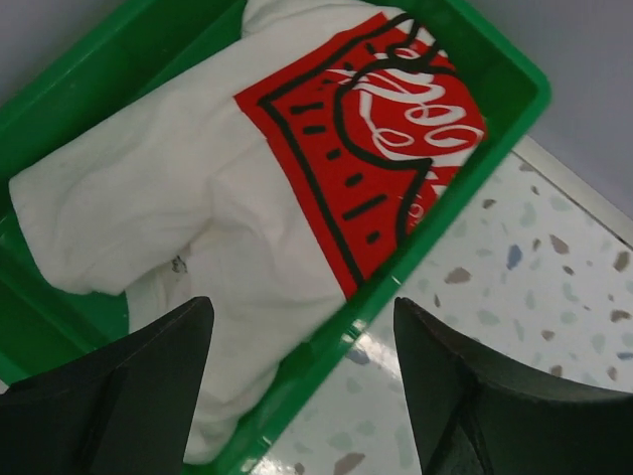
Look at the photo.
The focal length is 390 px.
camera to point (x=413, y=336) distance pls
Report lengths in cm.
11.9
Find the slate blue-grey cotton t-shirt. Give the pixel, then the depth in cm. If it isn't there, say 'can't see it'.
can't see it
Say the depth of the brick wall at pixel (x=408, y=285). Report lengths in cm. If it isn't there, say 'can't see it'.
can't see it
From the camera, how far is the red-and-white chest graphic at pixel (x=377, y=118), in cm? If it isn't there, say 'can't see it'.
26.9
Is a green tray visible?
yep
